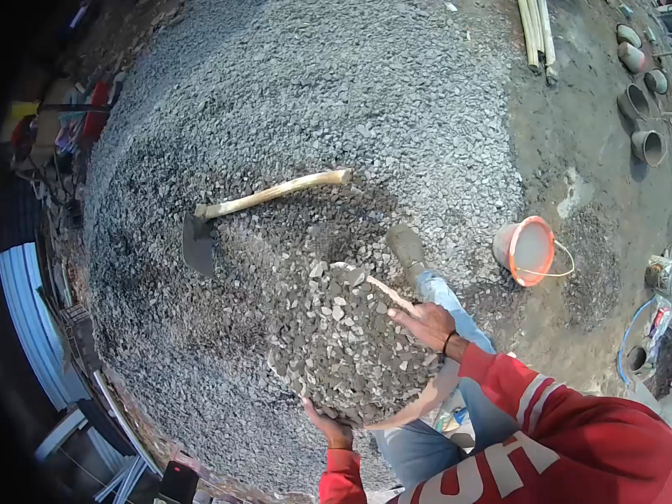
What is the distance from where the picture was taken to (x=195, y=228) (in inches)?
34.13

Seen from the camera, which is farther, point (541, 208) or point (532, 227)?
point (541, 208)

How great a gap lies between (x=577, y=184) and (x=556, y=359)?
1298 millimetres

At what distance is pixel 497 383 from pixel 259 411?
130.8 centimetres

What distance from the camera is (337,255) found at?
979mm

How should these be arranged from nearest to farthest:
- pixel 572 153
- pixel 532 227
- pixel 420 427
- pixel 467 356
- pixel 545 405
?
1. pixel 545 405
2. pixel 467 356
3. pixel 420 427
4. pixel 532 227
5. pixel 572 153

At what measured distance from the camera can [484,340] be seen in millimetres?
586

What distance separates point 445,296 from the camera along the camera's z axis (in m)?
0.808

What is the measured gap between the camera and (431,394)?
1.900ft

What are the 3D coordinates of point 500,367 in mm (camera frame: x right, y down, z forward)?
(253, 185, 316)

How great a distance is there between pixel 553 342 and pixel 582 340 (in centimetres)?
27.7

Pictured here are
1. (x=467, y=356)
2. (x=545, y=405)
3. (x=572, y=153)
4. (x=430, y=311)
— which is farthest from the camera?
(x=572, y=153)

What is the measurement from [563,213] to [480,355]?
132.6cm

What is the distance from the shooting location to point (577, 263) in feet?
3.267

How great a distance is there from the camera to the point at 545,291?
113.9 centimetres

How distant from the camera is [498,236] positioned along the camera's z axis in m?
0.968

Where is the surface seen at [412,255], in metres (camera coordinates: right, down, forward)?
(0.285, 0.012, 0.932)

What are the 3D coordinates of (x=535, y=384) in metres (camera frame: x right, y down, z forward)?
(0.292, 0.204, 0.264)

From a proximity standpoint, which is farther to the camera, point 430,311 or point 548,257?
point 548,257

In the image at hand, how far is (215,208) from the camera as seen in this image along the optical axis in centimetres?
86.8

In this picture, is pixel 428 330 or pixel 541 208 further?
pixel 541 208

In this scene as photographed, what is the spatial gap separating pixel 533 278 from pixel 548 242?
0.573ft

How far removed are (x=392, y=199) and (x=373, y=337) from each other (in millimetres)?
635
